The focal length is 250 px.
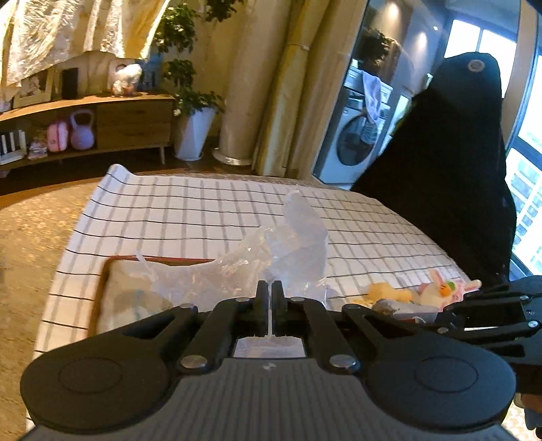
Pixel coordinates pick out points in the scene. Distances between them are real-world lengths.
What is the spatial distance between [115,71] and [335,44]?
1461 millimetres

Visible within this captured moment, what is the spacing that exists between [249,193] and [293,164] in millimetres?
1268

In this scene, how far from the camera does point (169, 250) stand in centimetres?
39.9

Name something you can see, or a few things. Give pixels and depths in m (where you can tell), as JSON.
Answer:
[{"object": "bunny", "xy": [444, 289], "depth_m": 0.359}, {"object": "red box", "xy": [112, 267], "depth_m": 0.280}, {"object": "crumpled clear plastic bag", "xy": [291, 241]}, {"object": "duck", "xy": [382, 291], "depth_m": 0.397}, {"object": "black chair", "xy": [457, 176], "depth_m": 0.663}]

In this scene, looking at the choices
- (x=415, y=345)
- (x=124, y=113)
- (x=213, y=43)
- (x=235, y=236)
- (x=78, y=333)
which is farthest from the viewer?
(x=213, y=43)

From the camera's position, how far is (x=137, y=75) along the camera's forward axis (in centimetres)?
122.9

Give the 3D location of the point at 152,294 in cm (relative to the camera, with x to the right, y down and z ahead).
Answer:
(-13.0, 7.8, 25.9)

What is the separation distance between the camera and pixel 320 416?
0.041 meters

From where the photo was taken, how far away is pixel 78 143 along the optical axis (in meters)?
1.175

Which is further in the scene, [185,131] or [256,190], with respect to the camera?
[185,131]

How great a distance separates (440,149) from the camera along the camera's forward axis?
0.685 m

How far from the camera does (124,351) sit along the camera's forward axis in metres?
0.059

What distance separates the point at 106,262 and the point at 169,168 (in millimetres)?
1446

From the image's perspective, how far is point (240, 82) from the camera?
1504mm

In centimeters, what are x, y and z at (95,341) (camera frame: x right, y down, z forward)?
(-5.5, 3.7, 6.1)

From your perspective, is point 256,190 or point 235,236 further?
point 256,190

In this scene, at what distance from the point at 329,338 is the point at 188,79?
182.7cm

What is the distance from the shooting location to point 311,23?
118.7cm
